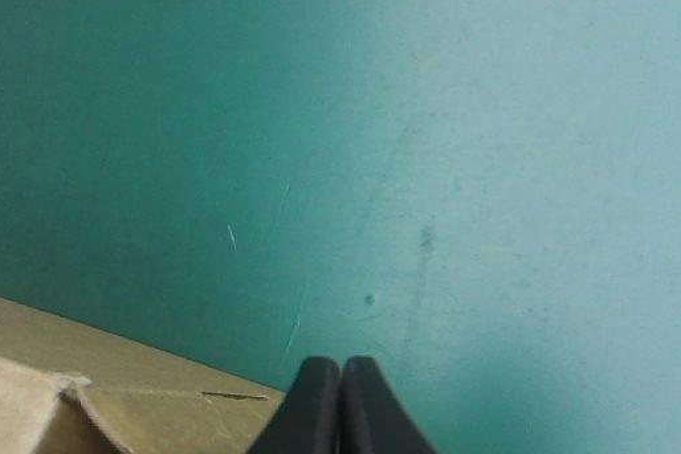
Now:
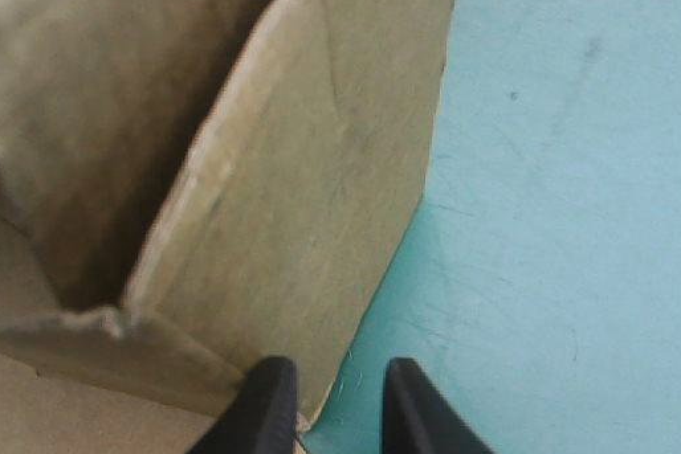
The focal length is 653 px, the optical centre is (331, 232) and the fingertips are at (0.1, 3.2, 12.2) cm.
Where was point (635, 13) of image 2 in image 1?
[457, 195]
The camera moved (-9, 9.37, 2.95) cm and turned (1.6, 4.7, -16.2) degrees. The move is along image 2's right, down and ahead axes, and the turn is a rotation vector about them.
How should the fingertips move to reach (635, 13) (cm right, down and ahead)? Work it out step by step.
In image 1: (457, 195)
Lens distortion: small
Without the rotation = (457, 195) rotated by (-1.6, -4.7, 16.2) degrees = (406, 242)
Shift in x = 406 − 635 = -229 px
Pixels from centre = 406 − 331 = 75 px
Depth = (focal length × move right − pixels from centre × move ahead) / shift = (653 × (-9) − 75 × 2.95) / (-229) = (-5877 − 221.25) / (-229) = -6098.25 / (-229) = 26.6 cm
Right of the camera ≈ 12.2 cm
Down from the camera ≈ -8.8 cm
Offset = (right, down, depth) − fingertips = (12.2, -8.8, 26.6) − (0.1, 3.2, 12.2) = (12.1, -12.0, 14.4) cm
If I closed now, would that point be between the fingertips? no
